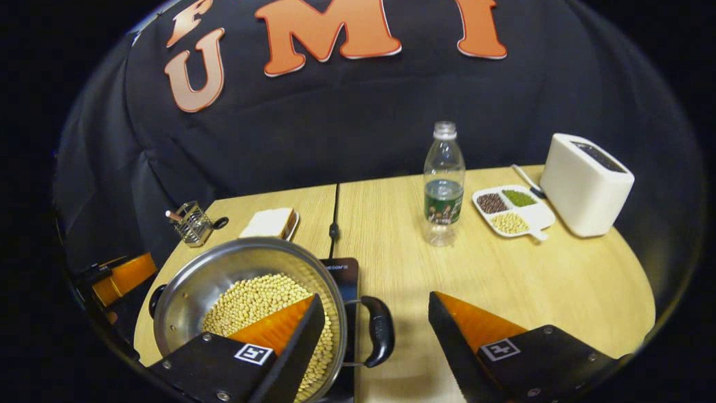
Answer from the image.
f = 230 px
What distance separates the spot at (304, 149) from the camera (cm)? 60.7
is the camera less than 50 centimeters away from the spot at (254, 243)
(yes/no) yes
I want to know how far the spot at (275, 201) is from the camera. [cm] 58.7
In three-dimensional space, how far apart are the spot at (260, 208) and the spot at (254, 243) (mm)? 334
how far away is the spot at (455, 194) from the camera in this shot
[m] 0.292
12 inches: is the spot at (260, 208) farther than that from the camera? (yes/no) yes
